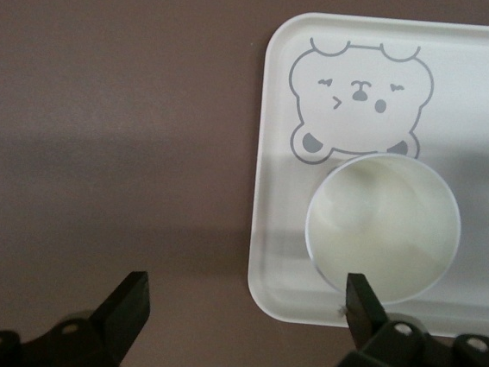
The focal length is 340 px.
(1) Needed: the hand-frame displacement taking the fingertips to the cup. In centimetres, please.
Solution: Right: 9.6cm; up: 1.3cm; forward: 8.5cm
(2) State the lateral offset of the tray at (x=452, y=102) with respect to the gripper tips. In centimetres, please.
Solution: Right: 14.4cm
(3) How far is the tray from the tool's pointing line, up or down, in the wrist camera image in centimetres?
Solution: Up: 10.0cm
